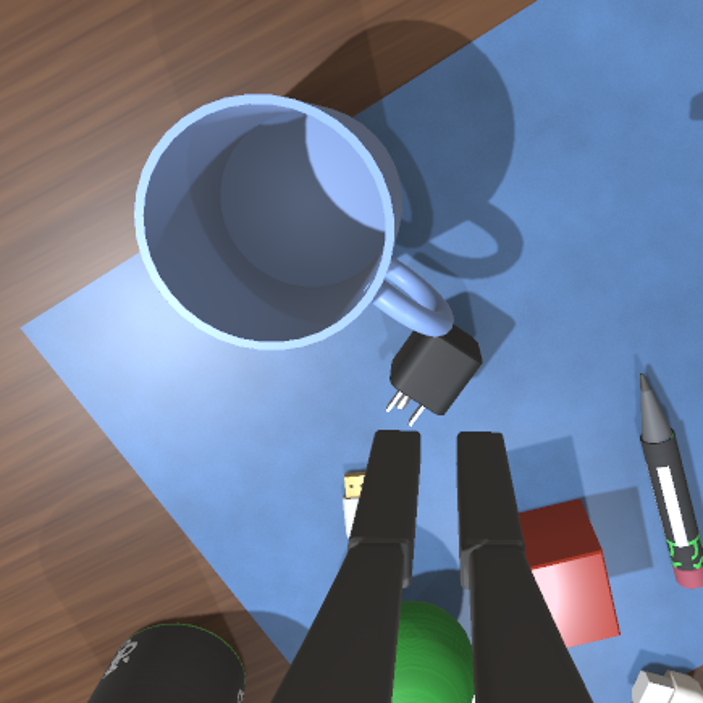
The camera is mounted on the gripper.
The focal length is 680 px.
can u tell if the cube is left or right of gripper
A) right B) left
A) right
What's the approach distance from the fingertips to the cube?
A) 23.6 cm B) 51.6 cm C) 34.9 cm D) 15.9 cm
D) 15.9 cm
Tell me how much farther the gripper must advance to line up with the mug.
A) 19.7 cm B) 9.7 cm C) 4.8 cm
A) 19.7 cm
With respect to the TCP, which is closer, the plug at (433, 370) or the ball?
A) the plug B) the ball
A) the plug
Move the jaws to point at the marker: how far each way?
A) 11.7 cm left / 11.6 cm down B) 11.7 cm right / 11.6 cm down C) 11.7 cm right / 11.6 cm up D) 11.7 cm left / 11.6 cm up
B) 11.7 cm right / 11.6 cm down
move needed by the fingertips to reach the plug at (668, 697), gripper frame
A) 12.6 cm left / 24.4 cm up / 19.7 cm forward B) 12.6 cm right / 24.4 cm down / 19.7 cm forward C) 12.6 cm right / 24.4 cm up / 19.7 cm forward D) 12.6 cm left / 24.4 cm down / 19.7 cm forward
B) 12.6 cm right / 24.4 cm down / 19.7 cm forward
